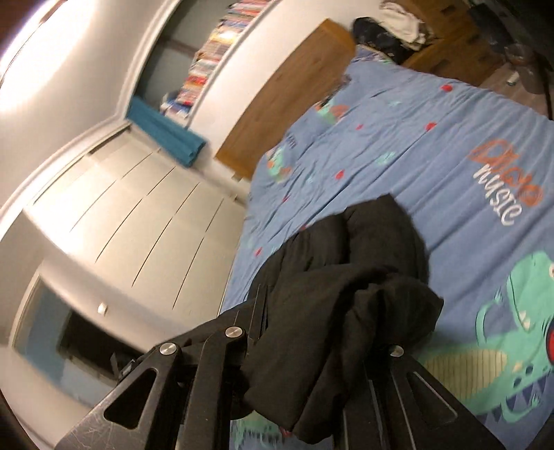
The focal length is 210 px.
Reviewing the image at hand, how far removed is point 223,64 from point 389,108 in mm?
1396

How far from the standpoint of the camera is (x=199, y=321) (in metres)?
1.238

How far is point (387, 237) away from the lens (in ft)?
1.053

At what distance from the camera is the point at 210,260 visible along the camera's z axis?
1.557 m

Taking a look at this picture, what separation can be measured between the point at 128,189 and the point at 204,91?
40.89 inches

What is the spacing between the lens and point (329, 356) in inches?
2.39

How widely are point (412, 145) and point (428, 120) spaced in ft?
0.360

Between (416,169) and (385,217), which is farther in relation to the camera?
(416,169)

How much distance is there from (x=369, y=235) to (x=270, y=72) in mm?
1578

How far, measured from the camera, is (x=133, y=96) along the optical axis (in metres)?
1.439

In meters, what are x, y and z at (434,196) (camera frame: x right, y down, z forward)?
(0.306, -0.078, 0.342)

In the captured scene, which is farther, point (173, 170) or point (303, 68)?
point (173, 170)

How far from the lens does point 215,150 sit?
1.857m

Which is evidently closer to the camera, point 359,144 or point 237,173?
point 359,144

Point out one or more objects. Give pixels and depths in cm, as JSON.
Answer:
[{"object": "duvet", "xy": [450, 145], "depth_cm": 33.8}]

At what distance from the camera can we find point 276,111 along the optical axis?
4.879ft

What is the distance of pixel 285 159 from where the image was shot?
1365 millimetres

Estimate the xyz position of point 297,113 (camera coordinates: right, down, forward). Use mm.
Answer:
(125, -950, 1467)
